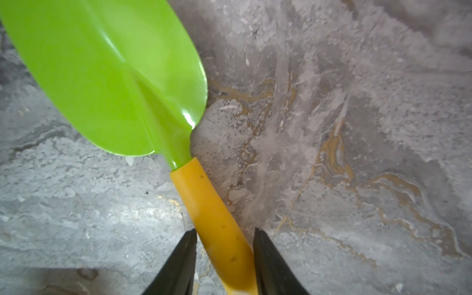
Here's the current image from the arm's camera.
Question: Report fingertip-to-green shovel located at x=110, y=57 range. Round it. Tell me briefly.
Answer: About 4 in from the green shovel located at x=110, y=57.

Question: my fingertips and the yellow handle located at x=222, y=237, less than 0.91 in apart? (Y/N)
Answer: Y

